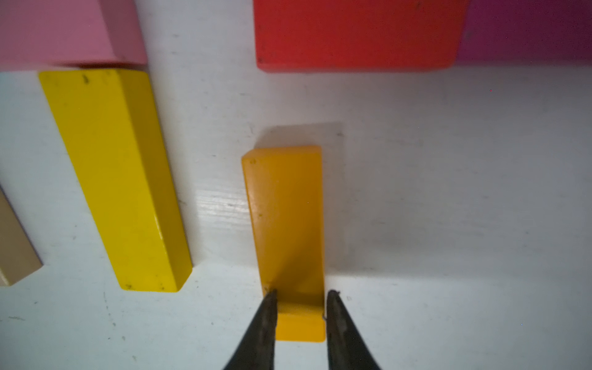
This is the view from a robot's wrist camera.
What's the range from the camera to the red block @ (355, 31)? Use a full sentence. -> The red block @ (355, 31) is at a depth of 59 mm.
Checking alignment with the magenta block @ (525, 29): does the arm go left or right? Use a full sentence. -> The magenta block @ (525, 29) is positioned to the gripper's right.
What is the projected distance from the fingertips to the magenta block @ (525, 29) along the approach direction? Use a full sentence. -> The magenta block @ (525, 29) lies ahead of the gripper tips, along the gripper axis, by 7 mm.
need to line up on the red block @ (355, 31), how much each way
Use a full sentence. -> Aligning the claw with the red block @ (355, 31) in the gripper's own frame takes 17 mm right and 98 mm up.
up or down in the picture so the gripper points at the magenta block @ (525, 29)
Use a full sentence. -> In the wrist camera frame, the gripper points at the magenta block @ (525, 29) by going up.
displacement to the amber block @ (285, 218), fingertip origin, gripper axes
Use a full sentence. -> The fingertips will meet the amber block @ (285, 218) after a gripper-frame move of 4 mm left, 42 mm up and 2 mm forward.
